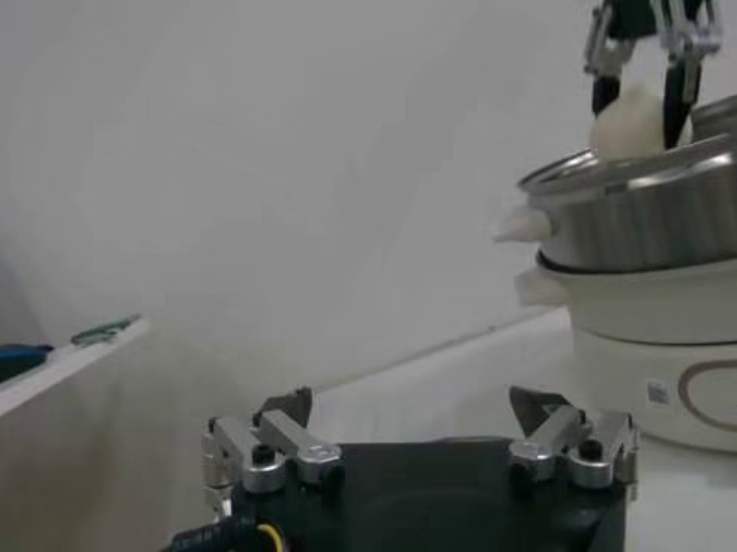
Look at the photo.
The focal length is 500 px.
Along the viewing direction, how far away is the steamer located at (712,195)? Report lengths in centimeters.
Its depth is about 28.4 centimeters.

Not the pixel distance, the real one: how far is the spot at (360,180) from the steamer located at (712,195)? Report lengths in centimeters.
I'd say 50.0 centimeters.

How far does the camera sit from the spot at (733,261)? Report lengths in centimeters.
The depth is 28.5 centimeters.

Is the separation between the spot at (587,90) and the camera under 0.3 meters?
no

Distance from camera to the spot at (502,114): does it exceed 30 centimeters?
yes

